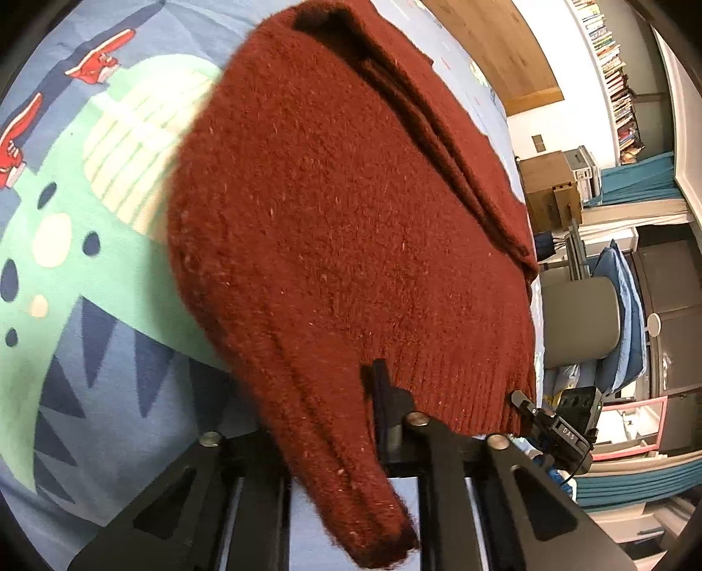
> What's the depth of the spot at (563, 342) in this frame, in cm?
Its depth is about 94.5 cm.
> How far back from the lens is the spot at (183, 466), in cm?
Around 5.3 cm.
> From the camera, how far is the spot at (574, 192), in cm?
Estimated at 130.7 cm.
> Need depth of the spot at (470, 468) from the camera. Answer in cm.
6.8 cm or so.
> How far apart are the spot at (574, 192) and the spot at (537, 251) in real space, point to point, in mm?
I get 557 mm.
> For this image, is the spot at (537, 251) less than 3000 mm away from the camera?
yes
